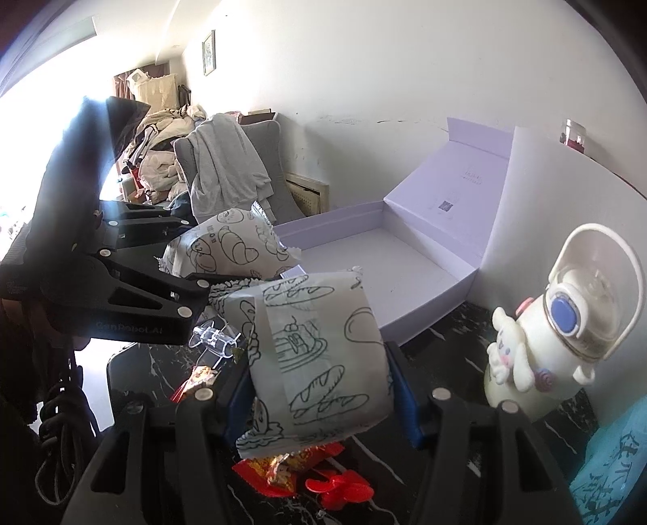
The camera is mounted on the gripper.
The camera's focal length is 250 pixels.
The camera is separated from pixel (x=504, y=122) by 35 cm.
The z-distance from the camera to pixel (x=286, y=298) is 10 cm.
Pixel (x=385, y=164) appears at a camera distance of 68 cm.
